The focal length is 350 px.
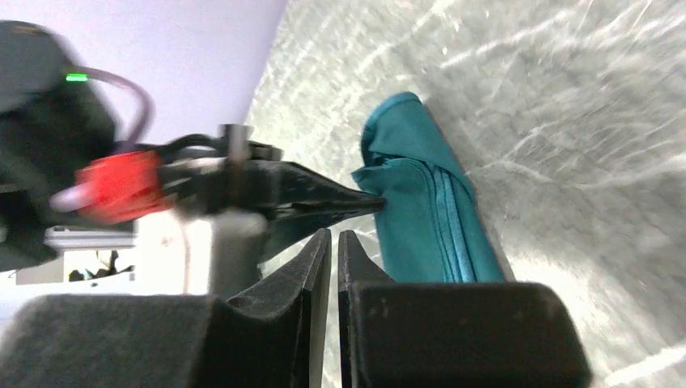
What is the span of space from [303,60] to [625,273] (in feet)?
1.24

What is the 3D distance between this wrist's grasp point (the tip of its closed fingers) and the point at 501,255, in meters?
0.10

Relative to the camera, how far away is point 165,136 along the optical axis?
603 mm

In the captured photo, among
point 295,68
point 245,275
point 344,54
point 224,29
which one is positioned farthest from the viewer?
point 224,29

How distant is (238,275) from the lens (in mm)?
129

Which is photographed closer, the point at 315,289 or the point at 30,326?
the point at 30,326

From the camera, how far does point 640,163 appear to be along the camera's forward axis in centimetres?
14.5

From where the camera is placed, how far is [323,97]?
14.73 inches

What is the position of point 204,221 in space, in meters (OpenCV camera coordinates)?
(-0.048, 0.010, 0.116)

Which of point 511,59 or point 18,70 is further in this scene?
point 511,59

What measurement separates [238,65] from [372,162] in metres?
0.38

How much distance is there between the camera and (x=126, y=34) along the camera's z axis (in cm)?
46.2

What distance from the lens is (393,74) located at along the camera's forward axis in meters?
0.28

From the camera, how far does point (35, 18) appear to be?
0.42m

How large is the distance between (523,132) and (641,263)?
0.08 m

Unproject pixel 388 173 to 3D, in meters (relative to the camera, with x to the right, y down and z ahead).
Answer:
(0.028, -0.013, 0.250)

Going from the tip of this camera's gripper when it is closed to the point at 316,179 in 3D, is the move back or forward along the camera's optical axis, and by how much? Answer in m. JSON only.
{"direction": "forward", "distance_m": 0.070}

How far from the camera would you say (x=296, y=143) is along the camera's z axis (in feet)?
1.38

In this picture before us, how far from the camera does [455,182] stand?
0.21m

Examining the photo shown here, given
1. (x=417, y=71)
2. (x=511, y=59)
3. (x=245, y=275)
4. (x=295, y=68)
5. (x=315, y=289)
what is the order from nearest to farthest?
(x=315, y=289) → (x=245, y=275) → (x=511, y=59) → (x=417, y=71) → (x=295, y=68)

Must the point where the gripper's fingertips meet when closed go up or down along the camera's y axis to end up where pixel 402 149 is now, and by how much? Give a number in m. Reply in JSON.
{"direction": "up", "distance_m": 0.047}

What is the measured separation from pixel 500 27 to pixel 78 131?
0.738 feet

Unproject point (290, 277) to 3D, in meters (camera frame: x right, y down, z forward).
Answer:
(-0.015, 0.022, 0.091)

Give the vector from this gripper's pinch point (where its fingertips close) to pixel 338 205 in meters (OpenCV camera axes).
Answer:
(-0.001, -0.010, 0.084)

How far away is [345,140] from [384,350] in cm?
30.9

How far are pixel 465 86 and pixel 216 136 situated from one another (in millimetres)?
518
